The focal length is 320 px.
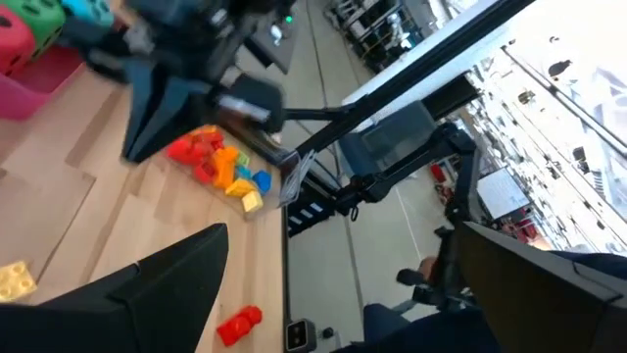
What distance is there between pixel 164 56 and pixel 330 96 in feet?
12.550

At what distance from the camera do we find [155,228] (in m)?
0.465

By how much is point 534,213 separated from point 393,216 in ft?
6.650

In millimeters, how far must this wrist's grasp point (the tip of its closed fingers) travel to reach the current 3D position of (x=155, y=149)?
213

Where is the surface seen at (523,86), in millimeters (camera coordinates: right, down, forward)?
(2796, -1248, 4237)

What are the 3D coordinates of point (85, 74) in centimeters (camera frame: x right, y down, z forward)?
(-37.0, -16.9, 50.5)

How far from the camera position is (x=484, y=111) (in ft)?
14.755

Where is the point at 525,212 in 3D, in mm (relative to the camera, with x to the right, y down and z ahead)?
(2885, 452, 4336)

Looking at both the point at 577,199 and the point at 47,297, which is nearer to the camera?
the point at 47,297

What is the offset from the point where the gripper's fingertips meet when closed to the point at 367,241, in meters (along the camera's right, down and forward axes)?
(0.488, 0.580, 2.953)

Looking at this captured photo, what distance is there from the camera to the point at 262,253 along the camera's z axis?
24.31 inches

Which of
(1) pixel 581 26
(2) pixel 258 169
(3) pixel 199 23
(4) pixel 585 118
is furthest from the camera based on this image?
(4) pixel 585 118

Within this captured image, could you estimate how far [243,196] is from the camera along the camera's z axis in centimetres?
64.2

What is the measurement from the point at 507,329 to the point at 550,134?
508.2cm

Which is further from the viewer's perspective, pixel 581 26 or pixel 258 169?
pixel 581 26

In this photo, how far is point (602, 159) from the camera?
12.692ft

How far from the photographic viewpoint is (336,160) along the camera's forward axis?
3.142 metres

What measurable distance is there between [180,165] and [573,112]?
489.4cm

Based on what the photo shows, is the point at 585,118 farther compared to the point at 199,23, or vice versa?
the point at 585,118

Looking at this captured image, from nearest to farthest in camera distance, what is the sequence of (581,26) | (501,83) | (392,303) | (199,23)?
1. (199,23)
2. (392,303)
3. (581,26)
4. (501,83)

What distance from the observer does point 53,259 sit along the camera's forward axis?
347 mm

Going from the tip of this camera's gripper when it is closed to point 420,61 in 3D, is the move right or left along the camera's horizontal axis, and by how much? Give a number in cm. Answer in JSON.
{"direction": "right", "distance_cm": 20.7}

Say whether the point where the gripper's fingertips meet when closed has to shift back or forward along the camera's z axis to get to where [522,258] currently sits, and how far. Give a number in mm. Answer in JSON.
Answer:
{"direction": "back", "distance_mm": 32}

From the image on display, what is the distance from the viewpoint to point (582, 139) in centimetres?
394.5

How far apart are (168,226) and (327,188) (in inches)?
21.42

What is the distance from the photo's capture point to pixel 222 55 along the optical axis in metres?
0.272

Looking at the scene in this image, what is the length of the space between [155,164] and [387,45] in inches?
196.12
